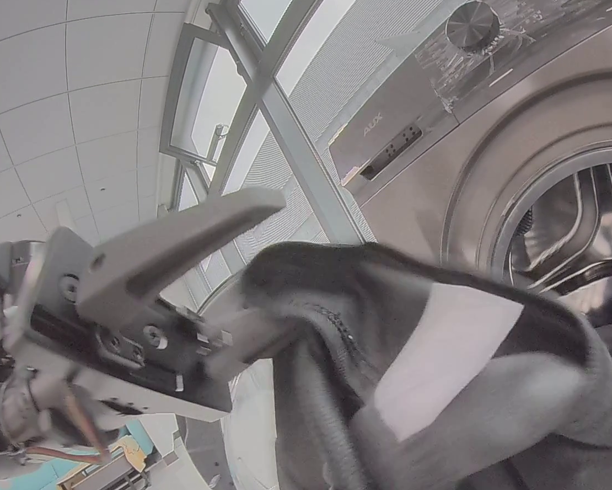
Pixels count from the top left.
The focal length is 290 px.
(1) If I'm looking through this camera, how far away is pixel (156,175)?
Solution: 350.8 cm
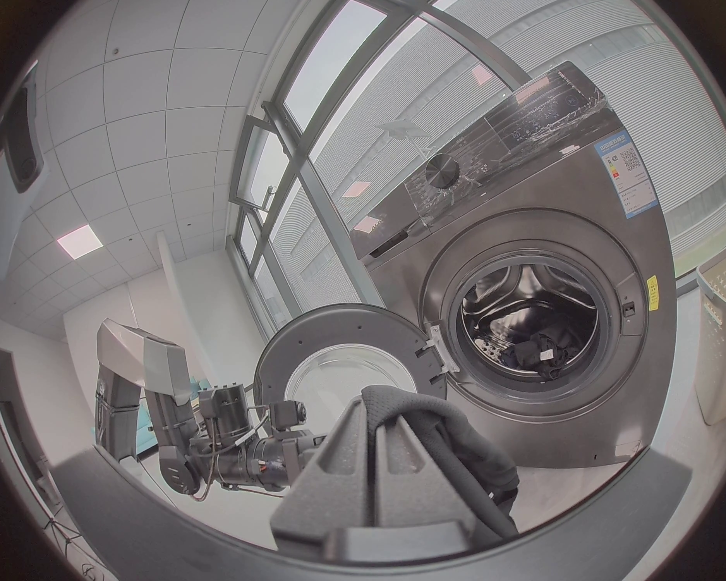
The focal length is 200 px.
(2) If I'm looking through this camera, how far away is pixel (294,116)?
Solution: 153.2 cm
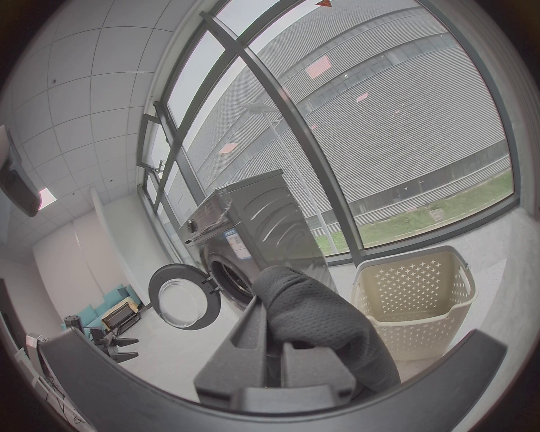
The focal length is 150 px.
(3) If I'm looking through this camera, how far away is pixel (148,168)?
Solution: 250.2 cm
